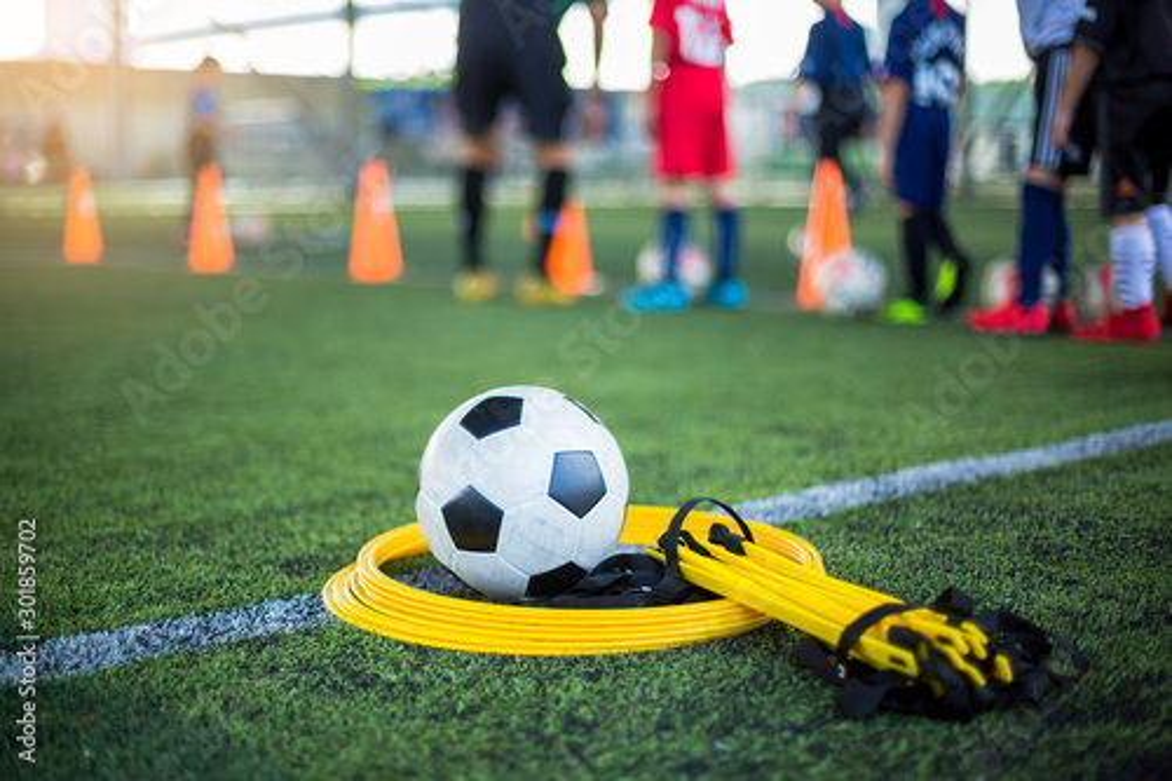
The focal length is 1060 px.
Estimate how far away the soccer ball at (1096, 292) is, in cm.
552.1
